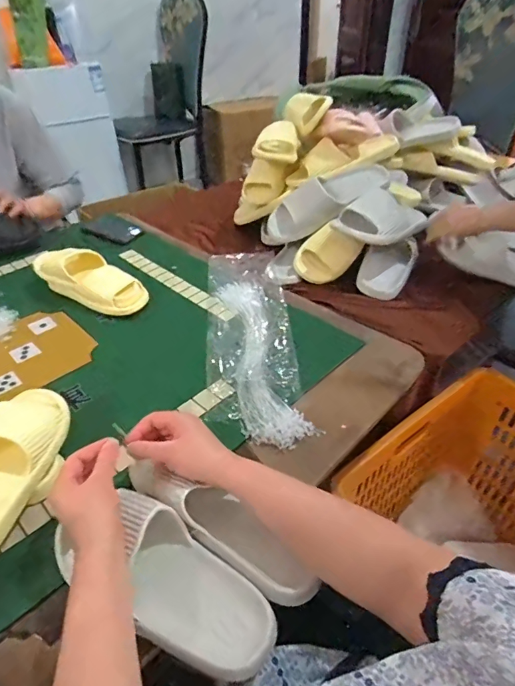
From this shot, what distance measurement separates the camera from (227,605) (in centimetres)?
42.1

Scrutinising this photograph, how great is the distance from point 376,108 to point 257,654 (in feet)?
7.547

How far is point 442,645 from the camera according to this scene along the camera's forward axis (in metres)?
0.320

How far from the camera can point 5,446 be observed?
527 mm

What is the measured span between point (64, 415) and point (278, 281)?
50.5 cm

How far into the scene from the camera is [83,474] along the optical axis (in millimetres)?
460

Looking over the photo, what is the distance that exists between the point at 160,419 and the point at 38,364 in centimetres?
37.9

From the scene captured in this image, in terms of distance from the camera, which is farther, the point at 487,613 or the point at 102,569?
the point at 102,569

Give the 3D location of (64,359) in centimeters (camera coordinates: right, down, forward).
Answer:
(-35.0, 3.1, 77.4)

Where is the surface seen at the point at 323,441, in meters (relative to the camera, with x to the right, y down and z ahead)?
(0.093, 0.140, 0.603)

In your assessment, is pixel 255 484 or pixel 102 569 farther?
pixel 255 484

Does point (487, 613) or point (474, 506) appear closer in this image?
point (487, 613)

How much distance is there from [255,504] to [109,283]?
1.968 feet

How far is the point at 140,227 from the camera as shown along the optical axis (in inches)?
46.19

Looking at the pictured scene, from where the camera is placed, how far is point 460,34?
75.47 inches

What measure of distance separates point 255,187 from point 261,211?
0.062 meters

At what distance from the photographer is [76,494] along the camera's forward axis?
1.427 feet

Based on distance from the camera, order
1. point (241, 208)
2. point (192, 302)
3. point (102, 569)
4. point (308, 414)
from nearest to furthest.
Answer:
point (102, 569)
point (308, 414)
point (192, 302)
point (241, 208)

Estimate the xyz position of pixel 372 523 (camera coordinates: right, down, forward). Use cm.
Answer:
(11.2, 17.7, 41.2)

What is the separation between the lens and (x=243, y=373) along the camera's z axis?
700mm

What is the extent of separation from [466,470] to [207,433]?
0.826 m

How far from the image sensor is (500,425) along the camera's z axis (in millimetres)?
921

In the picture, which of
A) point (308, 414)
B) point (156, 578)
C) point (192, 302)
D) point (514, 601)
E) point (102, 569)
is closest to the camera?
point (514, 601)
